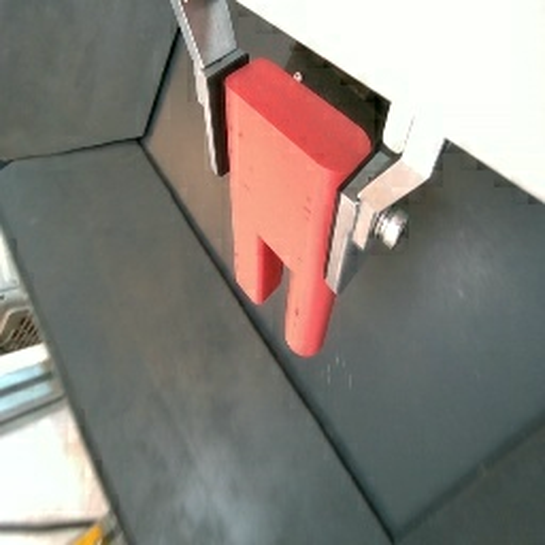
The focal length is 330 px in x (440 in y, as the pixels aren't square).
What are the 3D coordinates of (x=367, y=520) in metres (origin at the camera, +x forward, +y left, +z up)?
(0.325, -0.100, -0.184)

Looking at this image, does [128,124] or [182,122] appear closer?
[182,122]

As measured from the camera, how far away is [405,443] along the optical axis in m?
0.314

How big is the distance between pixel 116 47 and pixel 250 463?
1.406 feet

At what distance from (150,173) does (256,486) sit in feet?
1.140

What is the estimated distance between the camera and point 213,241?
0.435m

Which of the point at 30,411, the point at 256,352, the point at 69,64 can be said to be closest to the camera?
the point at 256,352

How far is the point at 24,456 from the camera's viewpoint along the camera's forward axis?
0.405 meters

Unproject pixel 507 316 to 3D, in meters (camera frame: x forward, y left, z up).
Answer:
(0.261, -0.192, -0.026)

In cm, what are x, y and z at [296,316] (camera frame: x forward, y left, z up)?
(16.3, -1.5, -1.6)

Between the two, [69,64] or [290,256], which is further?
[69,64]

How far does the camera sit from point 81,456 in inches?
17.07

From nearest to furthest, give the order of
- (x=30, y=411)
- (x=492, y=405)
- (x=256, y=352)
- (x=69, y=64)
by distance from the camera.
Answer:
(x=492, y=405)
(x=256, y=352)
(x=30, y=411)
(x=69, y=64)

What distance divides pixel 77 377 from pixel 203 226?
203mm

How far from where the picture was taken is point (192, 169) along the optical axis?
1.465ft

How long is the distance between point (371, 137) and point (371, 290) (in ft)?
0.354

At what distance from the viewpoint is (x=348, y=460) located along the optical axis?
35.0 cm

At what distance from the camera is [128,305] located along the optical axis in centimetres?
41.1

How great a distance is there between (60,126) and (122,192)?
0.124 meters

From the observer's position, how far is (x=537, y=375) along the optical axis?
253 millimetres

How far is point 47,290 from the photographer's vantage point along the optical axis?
0.423 metres

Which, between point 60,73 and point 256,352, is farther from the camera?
point 60,73

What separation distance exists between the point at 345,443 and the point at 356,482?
0.102 ft
